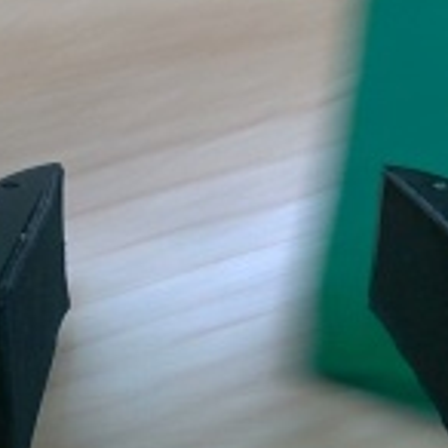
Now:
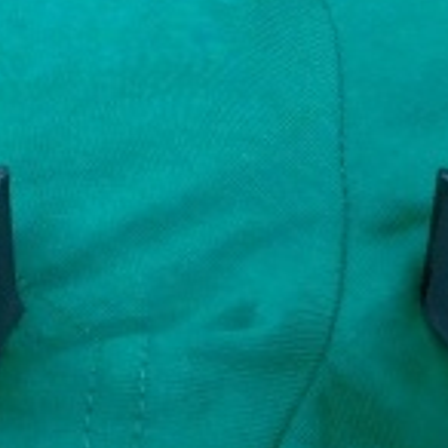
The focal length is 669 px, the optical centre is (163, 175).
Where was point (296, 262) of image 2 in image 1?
out of view
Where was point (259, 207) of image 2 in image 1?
out of view
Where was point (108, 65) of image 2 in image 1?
out of view
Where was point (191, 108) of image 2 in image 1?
out of view
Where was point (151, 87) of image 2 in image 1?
out of view
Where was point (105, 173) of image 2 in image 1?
out of view
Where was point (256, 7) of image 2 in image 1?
out of view
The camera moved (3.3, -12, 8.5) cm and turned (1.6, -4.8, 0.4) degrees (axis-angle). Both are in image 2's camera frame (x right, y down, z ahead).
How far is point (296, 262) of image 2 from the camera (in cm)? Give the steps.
Same point in image 1: out of view, so can't triangulate
Depth by eye ≈ 9.5 cm
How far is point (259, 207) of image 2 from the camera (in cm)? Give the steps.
Same point in image 1: out of view, so can't triangulate
Depth by eye ≈ 10.0 cm
